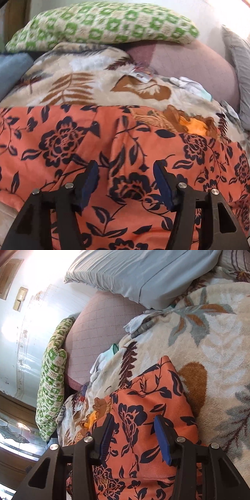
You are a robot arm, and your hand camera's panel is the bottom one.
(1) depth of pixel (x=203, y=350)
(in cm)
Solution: 15.3
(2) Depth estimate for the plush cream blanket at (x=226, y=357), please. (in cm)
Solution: 11.6
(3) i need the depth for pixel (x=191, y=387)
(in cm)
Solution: 15.1
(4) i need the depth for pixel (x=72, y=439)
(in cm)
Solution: 41.8
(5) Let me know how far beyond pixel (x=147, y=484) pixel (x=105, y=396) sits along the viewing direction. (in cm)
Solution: 19.1
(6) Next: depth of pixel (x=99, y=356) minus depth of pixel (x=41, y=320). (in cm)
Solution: -14.6
